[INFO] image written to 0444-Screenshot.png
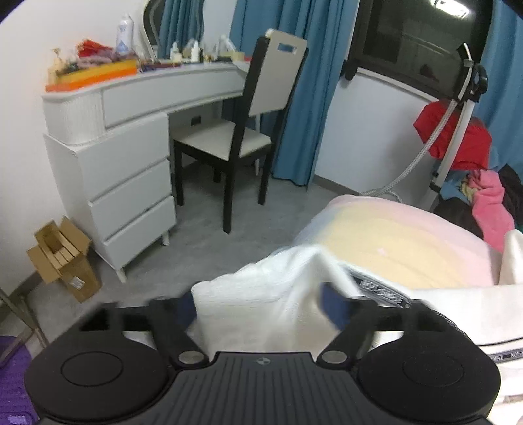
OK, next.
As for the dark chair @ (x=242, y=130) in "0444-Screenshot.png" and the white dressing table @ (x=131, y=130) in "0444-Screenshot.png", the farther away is the dark chair.
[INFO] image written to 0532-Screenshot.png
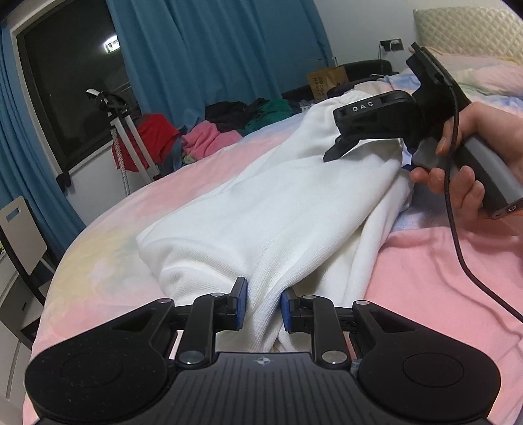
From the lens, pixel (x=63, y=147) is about 1277 millimetres away.
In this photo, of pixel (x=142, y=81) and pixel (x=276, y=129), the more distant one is pixel (x=142, y=81).
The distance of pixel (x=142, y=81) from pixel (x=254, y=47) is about 791 millimetres.
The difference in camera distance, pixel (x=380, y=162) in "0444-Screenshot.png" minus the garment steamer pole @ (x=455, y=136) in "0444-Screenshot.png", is 720 millimetres.
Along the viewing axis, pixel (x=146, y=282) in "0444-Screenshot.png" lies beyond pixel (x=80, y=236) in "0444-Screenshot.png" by 190 millimetres.
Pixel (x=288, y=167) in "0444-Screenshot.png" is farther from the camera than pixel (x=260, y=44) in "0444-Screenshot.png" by 969 millimetres.
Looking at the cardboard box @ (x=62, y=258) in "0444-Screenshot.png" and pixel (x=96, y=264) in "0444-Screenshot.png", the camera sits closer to the cardboard box @ (x=62, y=258) in "0444-Screenshot.png".
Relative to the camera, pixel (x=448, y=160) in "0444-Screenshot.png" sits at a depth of 750 millimetres.
